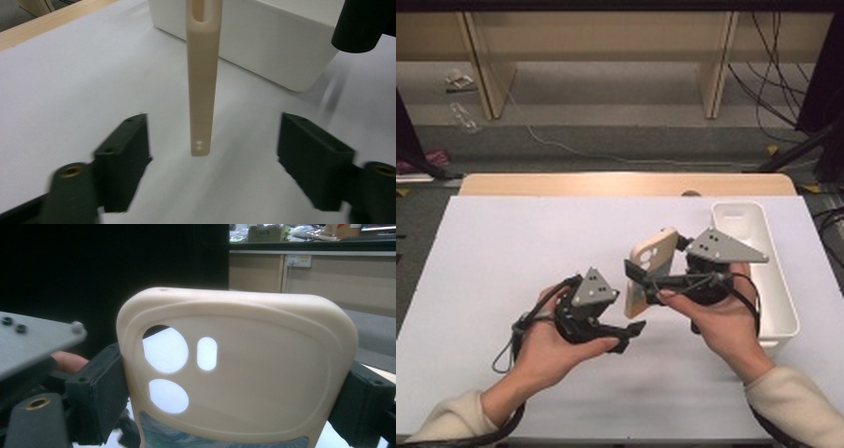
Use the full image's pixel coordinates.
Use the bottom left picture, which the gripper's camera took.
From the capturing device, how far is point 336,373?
0.07 m

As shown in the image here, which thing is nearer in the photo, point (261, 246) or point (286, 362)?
point (286, 362)

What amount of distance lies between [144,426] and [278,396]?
58 mm

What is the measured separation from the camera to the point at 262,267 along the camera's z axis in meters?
1.69

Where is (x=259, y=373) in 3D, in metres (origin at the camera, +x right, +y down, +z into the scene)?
(0.022, 0.014, 0.073)

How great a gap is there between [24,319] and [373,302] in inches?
65.09

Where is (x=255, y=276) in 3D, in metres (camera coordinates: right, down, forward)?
(0.504, -0.520, 1.776)

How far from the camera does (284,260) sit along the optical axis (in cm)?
152.3

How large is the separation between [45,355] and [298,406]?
0.12 metres

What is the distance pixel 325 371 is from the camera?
7.0cm

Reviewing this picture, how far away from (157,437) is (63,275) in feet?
2.76

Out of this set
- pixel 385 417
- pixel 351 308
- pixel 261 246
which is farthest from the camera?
pixel 351 308

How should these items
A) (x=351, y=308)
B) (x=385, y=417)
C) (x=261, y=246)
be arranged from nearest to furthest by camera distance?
(x=385, y=417)
(x=261, y=246)
(x=351, y=308)

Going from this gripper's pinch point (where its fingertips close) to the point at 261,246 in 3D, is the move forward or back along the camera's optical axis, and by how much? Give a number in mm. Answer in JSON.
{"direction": "forward", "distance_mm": 1000}

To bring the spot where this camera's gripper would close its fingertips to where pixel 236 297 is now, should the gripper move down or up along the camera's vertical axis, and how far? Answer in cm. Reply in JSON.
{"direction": "up", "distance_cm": 1.9}

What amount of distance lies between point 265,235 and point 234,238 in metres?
0.43

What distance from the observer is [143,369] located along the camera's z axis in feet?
0.27

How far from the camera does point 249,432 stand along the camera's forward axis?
82 millimetres

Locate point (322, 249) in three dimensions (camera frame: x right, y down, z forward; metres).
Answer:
(0.557, -0.386, 0.899)

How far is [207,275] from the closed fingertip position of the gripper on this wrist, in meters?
1.45

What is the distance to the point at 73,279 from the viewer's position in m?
0.77

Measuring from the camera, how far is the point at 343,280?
1319 mm

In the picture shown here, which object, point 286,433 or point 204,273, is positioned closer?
point 286,433

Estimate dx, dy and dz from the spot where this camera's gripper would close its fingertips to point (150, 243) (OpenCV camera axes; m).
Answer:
(-0.277, -0.531, 1.040)

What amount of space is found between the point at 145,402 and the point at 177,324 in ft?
0.13

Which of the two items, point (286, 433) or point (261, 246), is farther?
point (261, 246)

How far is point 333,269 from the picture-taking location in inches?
52.65
